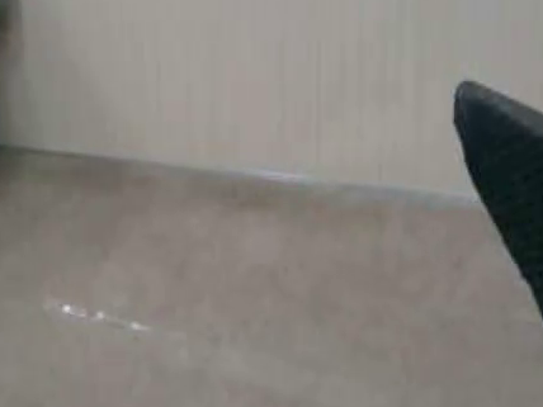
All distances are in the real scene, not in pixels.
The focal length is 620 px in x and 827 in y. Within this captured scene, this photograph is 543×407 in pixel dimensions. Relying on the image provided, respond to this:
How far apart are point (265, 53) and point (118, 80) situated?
295 mm

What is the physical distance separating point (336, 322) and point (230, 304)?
0.471 feet

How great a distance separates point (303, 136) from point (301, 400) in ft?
1.568

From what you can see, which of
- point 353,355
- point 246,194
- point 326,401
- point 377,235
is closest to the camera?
point 326,401

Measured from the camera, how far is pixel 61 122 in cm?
123.4

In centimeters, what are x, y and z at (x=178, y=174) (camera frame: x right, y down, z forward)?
(-18.2, -4.2, 119.8)

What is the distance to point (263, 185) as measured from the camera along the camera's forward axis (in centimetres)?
116.6

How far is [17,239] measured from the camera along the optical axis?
100.6 centimetres

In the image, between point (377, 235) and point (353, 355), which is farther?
point (377, 235)

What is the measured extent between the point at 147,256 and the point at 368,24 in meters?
0.468

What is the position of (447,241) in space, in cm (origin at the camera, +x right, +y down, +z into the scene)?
(26.1, 4.0, 103.3)

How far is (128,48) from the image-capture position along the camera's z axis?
1.158 m

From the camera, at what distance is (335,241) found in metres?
1.025

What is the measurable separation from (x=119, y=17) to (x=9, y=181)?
0.333 meters

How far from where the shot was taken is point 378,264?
98.4cm

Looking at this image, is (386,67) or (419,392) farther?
(386,67)

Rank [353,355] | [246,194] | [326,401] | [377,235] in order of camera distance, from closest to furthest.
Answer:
1. [326,401]
2. [353,355]
3. [377,235]
4. [246,194]

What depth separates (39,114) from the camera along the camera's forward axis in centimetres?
123.7

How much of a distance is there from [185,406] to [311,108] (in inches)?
20.87

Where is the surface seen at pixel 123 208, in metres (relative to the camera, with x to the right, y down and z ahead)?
(-0.265, 0.008, 1.098)

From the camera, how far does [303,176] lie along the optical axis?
1.176 m

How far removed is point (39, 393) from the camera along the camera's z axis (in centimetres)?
74.1

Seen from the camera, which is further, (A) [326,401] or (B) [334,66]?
(B) [334,66]
